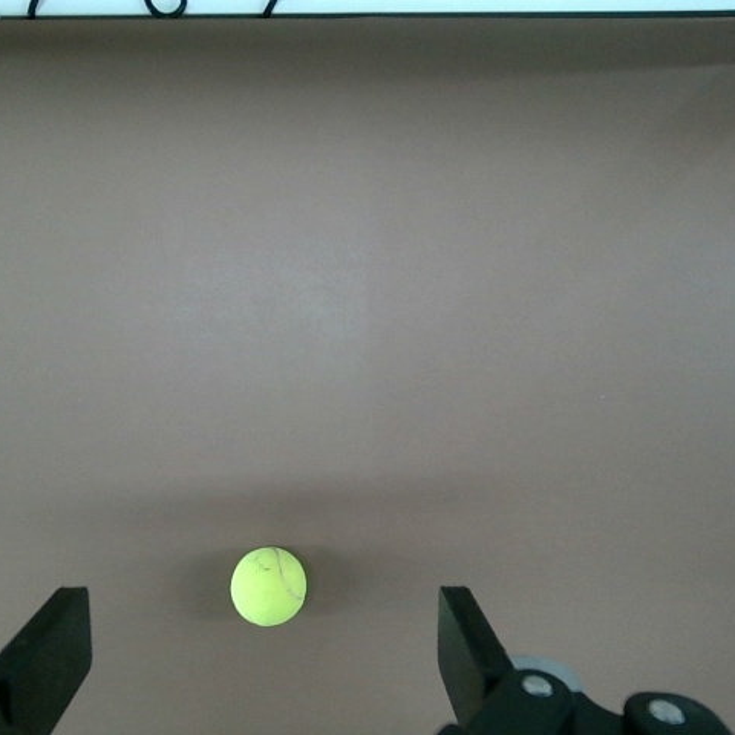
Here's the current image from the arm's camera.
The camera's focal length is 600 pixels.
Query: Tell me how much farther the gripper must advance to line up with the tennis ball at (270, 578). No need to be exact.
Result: 33 cm
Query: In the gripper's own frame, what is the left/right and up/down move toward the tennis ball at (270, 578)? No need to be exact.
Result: left 2 cm; down 14 cm
